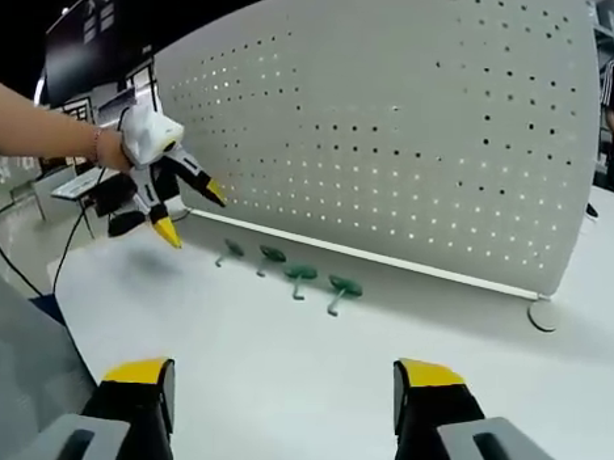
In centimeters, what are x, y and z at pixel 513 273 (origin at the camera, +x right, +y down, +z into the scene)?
(25.9, 5.2, 27.3)

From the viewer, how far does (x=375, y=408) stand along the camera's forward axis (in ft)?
0.63

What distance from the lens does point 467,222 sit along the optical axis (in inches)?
11.32

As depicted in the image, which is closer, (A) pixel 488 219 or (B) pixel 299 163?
(A) pixel 488 219

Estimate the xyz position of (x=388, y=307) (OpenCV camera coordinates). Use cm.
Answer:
(9.4, 8.7, 29.8)

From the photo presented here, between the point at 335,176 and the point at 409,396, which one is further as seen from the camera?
the point at 335,176

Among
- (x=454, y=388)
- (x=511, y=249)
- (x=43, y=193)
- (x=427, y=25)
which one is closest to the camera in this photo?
(x=454, y=388)

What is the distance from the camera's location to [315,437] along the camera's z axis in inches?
6.78

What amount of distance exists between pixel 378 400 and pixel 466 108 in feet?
0.95

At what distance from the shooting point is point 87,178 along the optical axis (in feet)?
2.24

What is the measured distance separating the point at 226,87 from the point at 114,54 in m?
0.51

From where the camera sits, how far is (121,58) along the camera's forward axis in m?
0.53

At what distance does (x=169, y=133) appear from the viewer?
0.31 metres

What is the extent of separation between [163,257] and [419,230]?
1.311 ft

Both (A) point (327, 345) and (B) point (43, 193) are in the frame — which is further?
(B) point (43, 193)

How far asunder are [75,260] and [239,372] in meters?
0.48

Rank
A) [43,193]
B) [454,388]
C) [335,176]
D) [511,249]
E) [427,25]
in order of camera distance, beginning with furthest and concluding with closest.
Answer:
[43,193] → [335,176] → [511,249] → [427,25] → [454,388]

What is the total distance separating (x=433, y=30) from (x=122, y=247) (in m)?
0.62

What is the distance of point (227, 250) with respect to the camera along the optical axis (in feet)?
1.43

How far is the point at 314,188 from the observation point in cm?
38.7

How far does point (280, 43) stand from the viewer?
0.31 m

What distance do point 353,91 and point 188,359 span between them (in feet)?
1.14

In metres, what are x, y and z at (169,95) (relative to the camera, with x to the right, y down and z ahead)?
(-0.270, -0.276, 0.463)
